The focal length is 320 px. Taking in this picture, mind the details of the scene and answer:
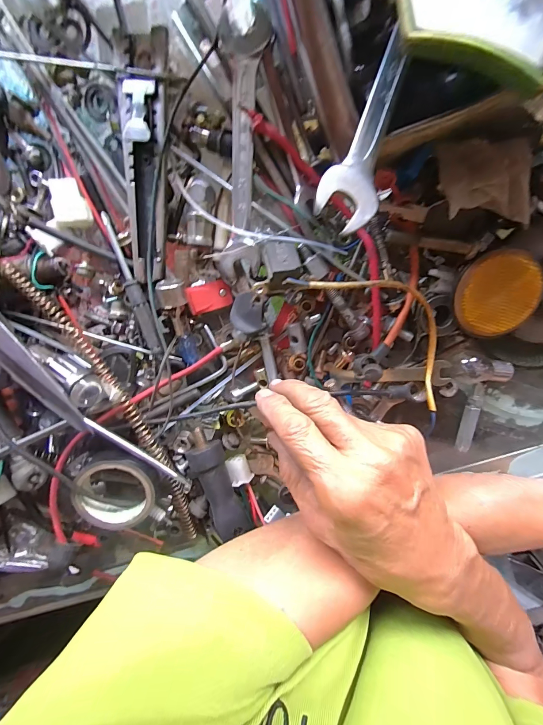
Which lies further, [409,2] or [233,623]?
[233,623]

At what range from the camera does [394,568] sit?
16.4cm

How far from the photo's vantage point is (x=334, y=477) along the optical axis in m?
0.157

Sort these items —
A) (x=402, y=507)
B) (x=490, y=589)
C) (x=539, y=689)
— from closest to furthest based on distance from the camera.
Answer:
(x=402, y=507)
(x=490, y=589)
(x=539, y=689)

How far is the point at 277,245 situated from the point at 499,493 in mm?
230

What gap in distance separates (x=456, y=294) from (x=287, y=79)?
6.77 inches

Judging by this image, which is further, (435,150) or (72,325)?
(72,325)

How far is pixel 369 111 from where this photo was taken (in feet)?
0.491

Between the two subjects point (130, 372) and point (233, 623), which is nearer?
point (233, 623)

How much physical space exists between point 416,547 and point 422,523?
0.48 inches

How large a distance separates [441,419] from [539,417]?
7.9cm

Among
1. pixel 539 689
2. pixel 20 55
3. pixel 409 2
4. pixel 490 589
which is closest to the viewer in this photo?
pixel 409 2

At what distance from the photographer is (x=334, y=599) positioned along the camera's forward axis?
0.573ft

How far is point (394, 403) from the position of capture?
24.4 centimetres

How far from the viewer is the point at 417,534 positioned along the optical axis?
164mm

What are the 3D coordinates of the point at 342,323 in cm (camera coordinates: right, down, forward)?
(5.1, -2.8, 22.9)

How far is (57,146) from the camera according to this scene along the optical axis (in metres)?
0.211

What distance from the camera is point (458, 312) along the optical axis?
20.7cm

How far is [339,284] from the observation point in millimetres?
192

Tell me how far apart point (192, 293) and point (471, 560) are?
0.242 meters

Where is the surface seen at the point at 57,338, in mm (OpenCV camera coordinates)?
(-159, -18, 236)

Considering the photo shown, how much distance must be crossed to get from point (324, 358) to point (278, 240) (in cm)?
8.9

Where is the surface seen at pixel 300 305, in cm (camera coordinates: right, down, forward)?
(2.1, -4.1, 22.9)
